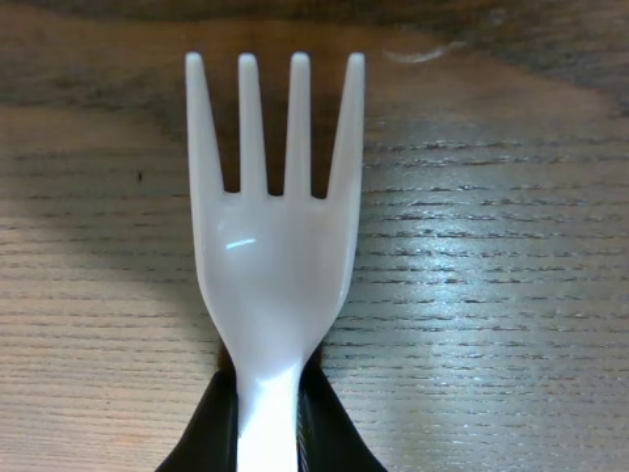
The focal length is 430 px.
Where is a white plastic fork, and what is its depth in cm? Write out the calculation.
Pixel: (274, 274)
Opposite edges: (195, 262), (353, 262)
Apparent size = 353 − 195 = 158 px
Actual size ≈ 2.7 cm
Depth = focal length × actual size / apparent size = 430 × 2.7 / 158 = 7.3 cm
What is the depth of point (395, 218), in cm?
6.9
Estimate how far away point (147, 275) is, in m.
0.081
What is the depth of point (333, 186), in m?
0.065
